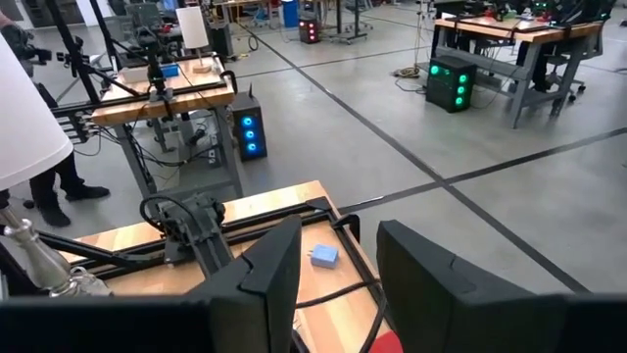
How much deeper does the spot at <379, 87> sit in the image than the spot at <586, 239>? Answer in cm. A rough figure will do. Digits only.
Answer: 236
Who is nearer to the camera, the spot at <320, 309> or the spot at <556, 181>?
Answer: spot at <320, 309>
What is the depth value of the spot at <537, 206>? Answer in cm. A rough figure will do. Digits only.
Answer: 208
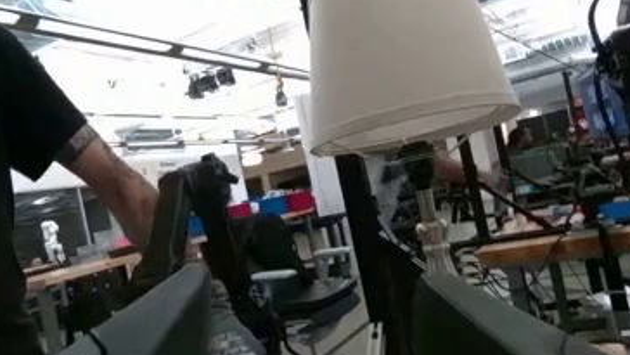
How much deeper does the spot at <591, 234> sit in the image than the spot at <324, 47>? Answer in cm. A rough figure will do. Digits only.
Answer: 118
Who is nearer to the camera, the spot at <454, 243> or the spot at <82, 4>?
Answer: spot at <454, 243>
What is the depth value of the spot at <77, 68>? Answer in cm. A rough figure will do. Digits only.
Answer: 515
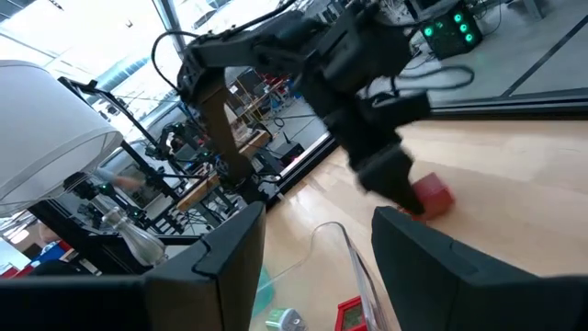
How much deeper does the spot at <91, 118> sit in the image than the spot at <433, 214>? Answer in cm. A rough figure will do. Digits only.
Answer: 21
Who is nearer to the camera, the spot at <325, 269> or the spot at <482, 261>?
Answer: spot at <482, 261>
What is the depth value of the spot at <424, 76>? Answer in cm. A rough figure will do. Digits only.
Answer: 339
